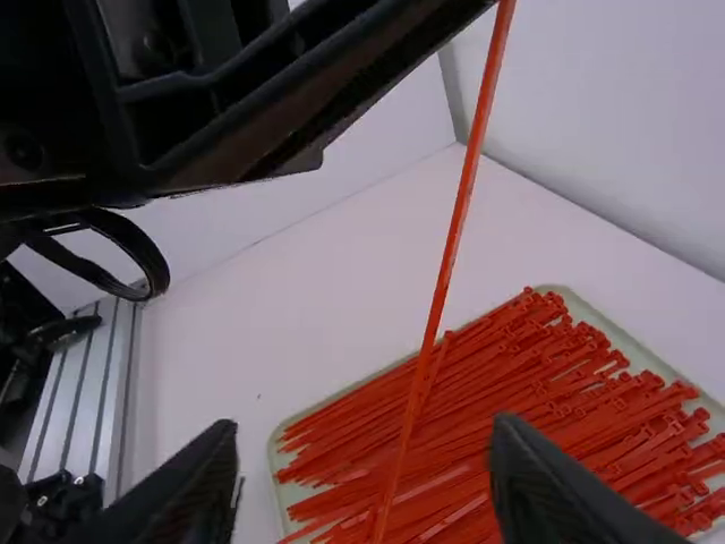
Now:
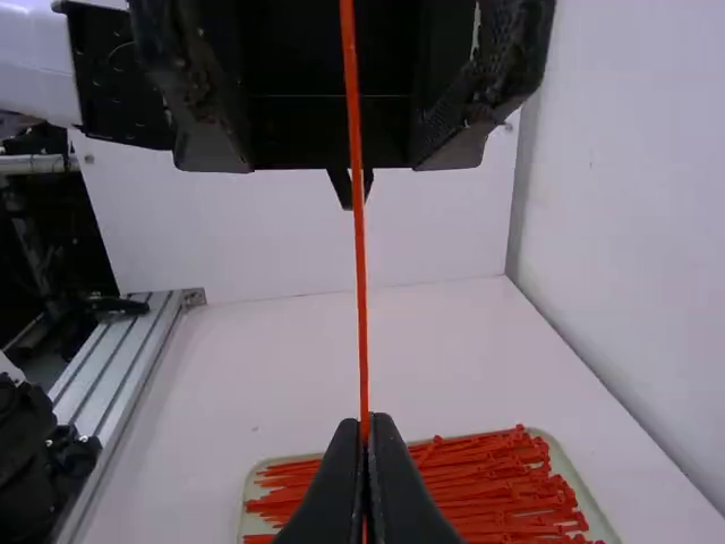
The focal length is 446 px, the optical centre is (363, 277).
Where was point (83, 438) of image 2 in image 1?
[78, 480]
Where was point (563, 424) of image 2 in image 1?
[569, 269]
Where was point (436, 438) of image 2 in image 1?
[447, 333]
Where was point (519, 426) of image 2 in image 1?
[526, 289]
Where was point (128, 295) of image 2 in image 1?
[74, 313]
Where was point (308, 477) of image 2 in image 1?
[333, 423]
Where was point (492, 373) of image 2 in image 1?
[479, 246]
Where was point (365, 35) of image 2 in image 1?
moved
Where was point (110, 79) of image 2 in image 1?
moved
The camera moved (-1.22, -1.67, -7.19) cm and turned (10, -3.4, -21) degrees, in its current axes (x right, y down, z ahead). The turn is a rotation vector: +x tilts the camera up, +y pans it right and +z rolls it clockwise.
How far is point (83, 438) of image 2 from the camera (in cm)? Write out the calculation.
Same point in image 1: (78, 480)
Lens distortion: small
With the camera's turn undone = (78, 480) rotated by (-10, 3.4, 21) degrees = (25, 449)
Disparity in x = 25 − 83 = -58 px
Pixels from centre = 25 − 363 = -338 px
Depth = (focal length × move right − pixels from centre × move ahead) / disparity = (446 × (-1.22) − (-338) × (-7.19)) / (-58) = (-544.12 − 2430.22) / (-58) = -2974.34 / (-58) = 51.3 cm
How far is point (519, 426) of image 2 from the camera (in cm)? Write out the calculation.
Same point in image 1: (526, 289)
Lens distortion: small
With the camera's turn undone = (526, 289) rotated by (-10, 3.4, 21) degrees = (531, 434)
Disparity in x = 531 − 519 = 12 px
Pixels from centre = 531 − 363 = 168 px
Depth = (focal length × move right − pixels from centre × move ahead) / disparity = (446 × (-1.22) − 168 × (-7.19)) / 12 = (-544.12 − (-1207.92)) / 12 = 663.8 / 12 = 55.3 cm
